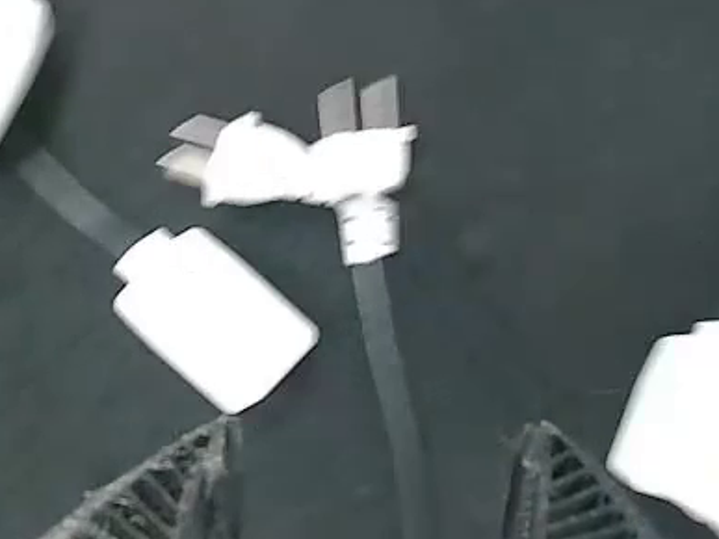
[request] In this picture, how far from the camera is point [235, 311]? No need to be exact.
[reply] Along the camera's viewing axis, point [235, 311] is 9 inches out.
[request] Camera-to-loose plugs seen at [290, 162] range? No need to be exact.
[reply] Along the camera's viewing axis, the loose plugs seen at [290, 162] are 10 inches out.
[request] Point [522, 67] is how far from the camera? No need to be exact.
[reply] Seen from the camera, point [522, 67] lies at a depth of 11 inches.
